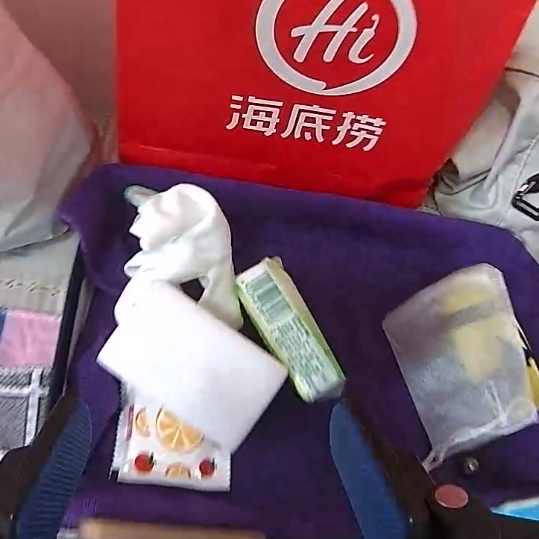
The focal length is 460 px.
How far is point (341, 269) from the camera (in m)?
0.309
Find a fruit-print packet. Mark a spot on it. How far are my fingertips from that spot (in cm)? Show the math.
Where the fingertips would meet: at (209, 408), depth: about 13.1 cm
Fruit-print packet: at (157, 449), depth: about 22.9 cm
Forward = object depth - fingertip depth = 22.9 - 13.1 = 9.8 cm
Right of the fingertips: about -2.7 cm
Down from the fingertips: about 4.9 cm
Straight-line distance = sqrt(forward^2 + right^2 + down^2) = sqrt(9.8^2 + (-2.7)^2 + 4.9^2) = 11.3 cm
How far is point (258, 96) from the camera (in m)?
0.241
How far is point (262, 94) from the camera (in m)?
0.239
